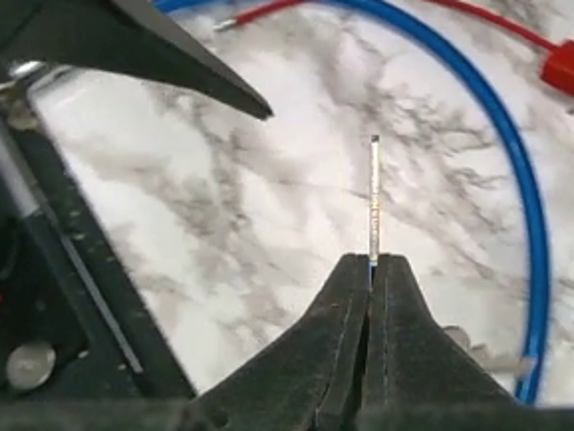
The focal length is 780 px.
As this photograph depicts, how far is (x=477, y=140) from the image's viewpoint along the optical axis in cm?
46.2

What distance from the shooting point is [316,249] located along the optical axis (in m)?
0.472

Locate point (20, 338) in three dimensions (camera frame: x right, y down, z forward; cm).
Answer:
(-16.2, 7.5, 51.4)

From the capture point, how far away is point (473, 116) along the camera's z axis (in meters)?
0.469

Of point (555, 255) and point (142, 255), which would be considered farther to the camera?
point (142, 255)

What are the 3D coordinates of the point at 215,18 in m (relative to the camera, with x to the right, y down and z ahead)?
(-0.051, -0.142, 0.568)

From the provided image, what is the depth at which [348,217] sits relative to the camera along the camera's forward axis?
47.3cm

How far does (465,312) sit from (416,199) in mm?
76

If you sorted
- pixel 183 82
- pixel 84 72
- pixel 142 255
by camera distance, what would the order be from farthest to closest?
pixel 84 72, pixel 142 255, pixel 183 82

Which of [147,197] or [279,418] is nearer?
[279,418]

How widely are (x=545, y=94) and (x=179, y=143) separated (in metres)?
0.242

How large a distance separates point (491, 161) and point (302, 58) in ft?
0.503

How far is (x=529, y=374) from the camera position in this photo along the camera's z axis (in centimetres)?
39.5

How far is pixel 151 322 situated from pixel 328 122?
165mm

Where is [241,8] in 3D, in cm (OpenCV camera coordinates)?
(-3.2, -14.8, 56.4)

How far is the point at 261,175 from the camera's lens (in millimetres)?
505

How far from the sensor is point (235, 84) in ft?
0.844

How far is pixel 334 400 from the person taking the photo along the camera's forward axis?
3.26 inches

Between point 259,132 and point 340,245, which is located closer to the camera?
point 340,245

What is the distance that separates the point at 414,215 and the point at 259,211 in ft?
0.325

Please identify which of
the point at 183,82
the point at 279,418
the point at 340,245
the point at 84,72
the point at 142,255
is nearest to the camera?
the point at 279,418

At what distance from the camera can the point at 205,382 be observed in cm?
46.5

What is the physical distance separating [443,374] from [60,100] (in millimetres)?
539
